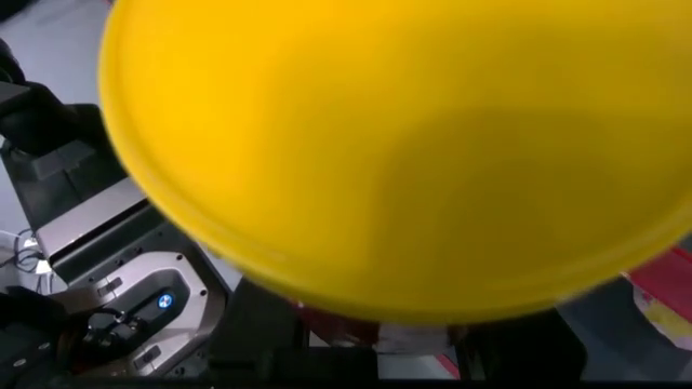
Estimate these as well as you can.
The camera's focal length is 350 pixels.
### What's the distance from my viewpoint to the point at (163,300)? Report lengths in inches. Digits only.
16.3

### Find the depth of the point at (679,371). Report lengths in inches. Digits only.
20.7

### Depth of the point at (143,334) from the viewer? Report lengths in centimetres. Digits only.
38.7

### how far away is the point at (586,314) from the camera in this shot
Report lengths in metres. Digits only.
0.576

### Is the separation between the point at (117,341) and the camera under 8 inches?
no

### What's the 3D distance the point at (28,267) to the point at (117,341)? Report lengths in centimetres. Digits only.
119.0

